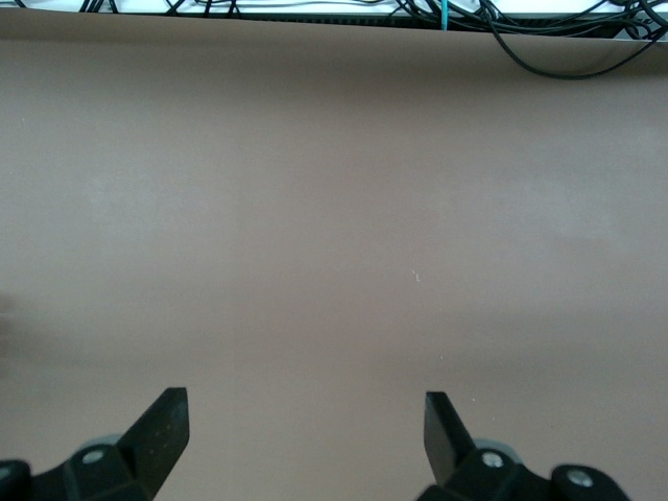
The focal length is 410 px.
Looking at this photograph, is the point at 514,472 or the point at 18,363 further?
the point at 18,363

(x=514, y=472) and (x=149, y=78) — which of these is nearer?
(x=514, y=472)

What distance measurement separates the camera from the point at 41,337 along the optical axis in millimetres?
567

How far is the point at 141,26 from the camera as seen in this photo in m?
0.56

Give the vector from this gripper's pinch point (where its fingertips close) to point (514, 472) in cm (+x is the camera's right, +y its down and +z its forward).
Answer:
(5.5, -0.5, -6.4)

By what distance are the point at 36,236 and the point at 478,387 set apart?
66.8 cm

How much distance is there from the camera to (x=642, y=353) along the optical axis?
1.949 feet

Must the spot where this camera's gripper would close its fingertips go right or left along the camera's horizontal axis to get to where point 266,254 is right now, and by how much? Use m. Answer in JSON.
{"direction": "left", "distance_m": 0.088}

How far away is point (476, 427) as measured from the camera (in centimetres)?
58.9

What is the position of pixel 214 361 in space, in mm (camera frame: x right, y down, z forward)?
(-174, 156, 575)

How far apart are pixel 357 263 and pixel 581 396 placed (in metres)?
0.39

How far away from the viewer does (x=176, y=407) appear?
13.9cm

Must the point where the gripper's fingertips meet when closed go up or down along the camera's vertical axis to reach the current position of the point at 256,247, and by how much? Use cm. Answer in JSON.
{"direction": "up", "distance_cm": 6.6}

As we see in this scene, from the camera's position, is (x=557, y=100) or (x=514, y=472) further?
(x=557, y=100)

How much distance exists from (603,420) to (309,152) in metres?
0.58

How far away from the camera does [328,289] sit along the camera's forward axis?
57.6cm

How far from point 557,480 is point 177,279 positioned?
1.806 ft

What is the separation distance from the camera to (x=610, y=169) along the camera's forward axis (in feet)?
1.92

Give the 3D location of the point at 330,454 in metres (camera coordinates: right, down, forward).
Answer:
(-0.009, 0.294, 0.583)

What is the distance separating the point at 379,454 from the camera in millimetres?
586

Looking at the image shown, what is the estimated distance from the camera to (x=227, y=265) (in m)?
0.57

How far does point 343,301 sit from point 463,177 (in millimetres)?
246

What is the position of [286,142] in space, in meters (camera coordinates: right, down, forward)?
(-0.071, -0.155, 0.569)

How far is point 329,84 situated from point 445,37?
0.589ft

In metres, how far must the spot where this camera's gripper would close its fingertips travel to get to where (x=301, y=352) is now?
0.42
